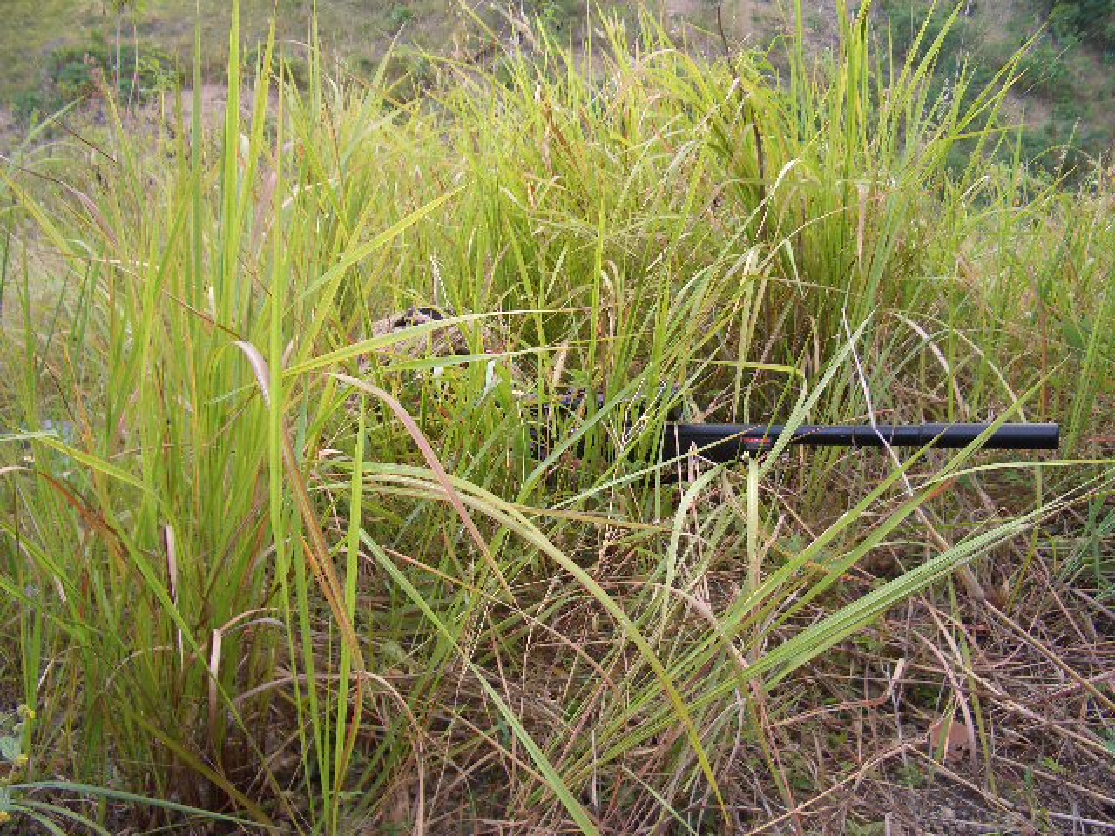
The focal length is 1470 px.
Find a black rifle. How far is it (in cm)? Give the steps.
Pixel: (812, 434)
Opposite edges: (535, 434), (1058, 439)
Size in the image = √((1058 − 535)² + (439 − 434)²) = 523 px
Actual size ≈ 78.0 cm
Depth = focal length × actual size / size in the image = 1470 × 78.0 / 523 = 219.2 cm
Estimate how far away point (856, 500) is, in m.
2.303
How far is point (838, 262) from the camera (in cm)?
238.8
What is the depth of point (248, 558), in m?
1.997
